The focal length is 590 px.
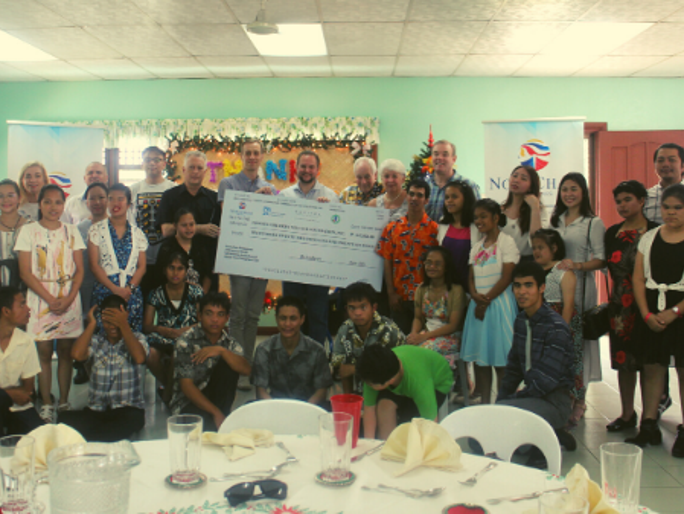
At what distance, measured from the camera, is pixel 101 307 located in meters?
3.49

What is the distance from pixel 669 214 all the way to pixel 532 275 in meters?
0.95

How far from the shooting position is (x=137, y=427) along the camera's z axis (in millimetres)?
3425

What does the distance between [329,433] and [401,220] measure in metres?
2.77

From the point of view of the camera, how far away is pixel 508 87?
7787 millimetres

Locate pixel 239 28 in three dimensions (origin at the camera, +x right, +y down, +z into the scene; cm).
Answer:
(-98, -220, 567)

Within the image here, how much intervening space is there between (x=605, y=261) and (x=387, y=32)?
3269 mm

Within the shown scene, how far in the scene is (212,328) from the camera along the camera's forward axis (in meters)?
3.30

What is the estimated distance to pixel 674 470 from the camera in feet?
10.8

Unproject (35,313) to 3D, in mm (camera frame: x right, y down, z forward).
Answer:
(-1960, 361, 3721)

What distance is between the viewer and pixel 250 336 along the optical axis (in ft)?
14.7

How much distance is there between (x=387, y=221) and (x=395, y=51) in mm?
3064

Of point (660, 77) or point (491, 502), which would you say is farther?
point (660, 77)

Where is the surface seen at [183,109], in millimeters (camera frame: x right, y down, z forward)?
(-2083, -1942, 7705)

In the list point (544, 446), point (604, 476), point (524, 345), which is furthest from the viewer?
point (524, 345)

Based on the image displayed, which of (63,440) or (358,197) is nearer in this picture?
(63,440)

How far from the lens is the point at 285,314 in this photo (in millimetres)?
3202

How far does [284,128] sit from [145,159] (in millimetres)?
3033

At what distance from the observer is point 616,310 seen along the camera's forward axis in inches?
146

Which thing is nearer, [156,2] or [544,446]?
[544,446]

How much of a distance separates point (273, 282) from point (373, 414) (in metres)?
4.68

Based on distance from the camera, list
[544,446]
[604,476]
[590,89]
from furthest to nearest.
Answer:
[590,89]
[544,446]
[604,476]

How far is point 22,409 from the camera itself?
3.16 m
